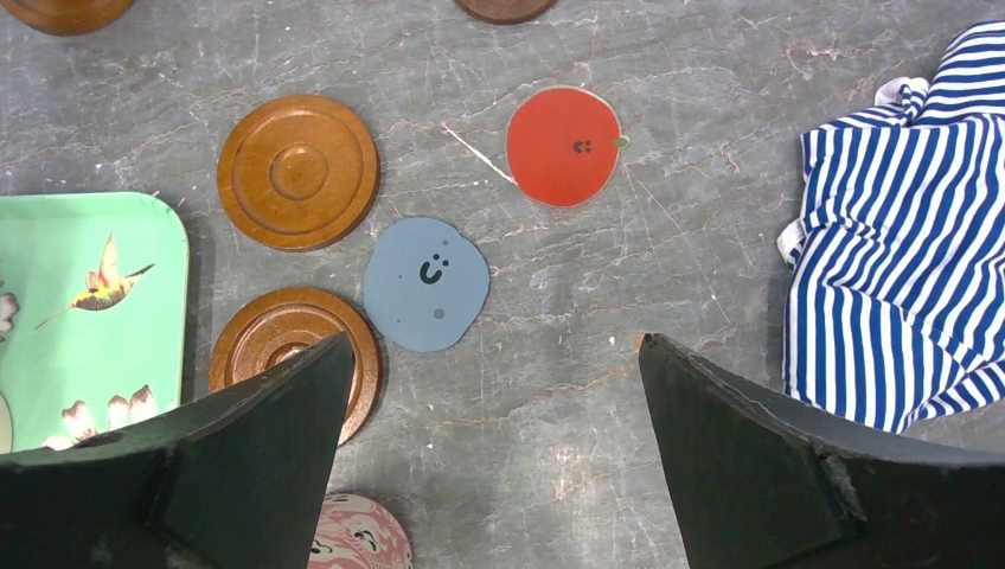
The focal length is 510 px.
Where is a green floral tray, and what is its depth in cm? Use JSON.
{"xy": [93, 245], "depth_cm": 34.6}
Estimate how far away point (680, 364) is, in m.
0.118
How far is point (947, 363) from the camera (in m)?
0.277
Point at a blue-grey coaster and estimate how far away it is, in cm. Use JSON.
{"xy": [427, 269], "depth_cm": 33.9}
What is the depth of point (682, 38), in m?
0.364
